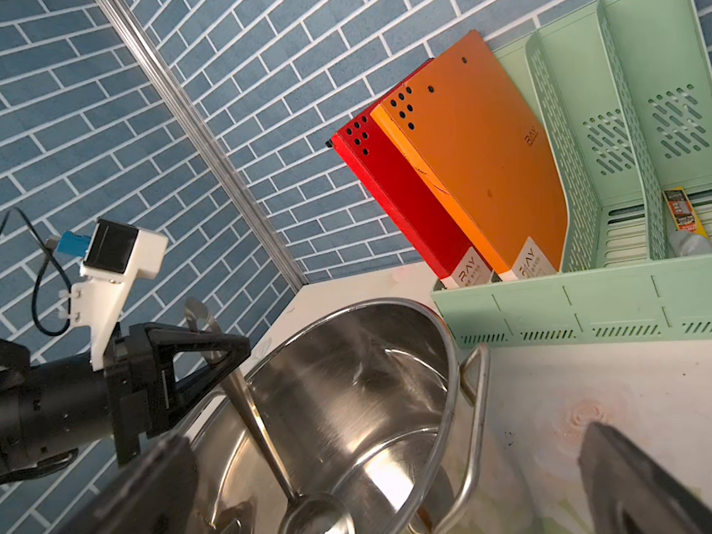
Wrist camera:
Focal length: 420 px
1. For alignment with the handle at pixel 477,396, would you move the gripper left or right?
right
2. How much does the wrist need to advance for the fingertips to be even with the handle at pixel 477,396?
12.4 centimetres
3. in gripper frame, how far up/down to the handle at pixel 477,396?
down by 12.9 centimetres
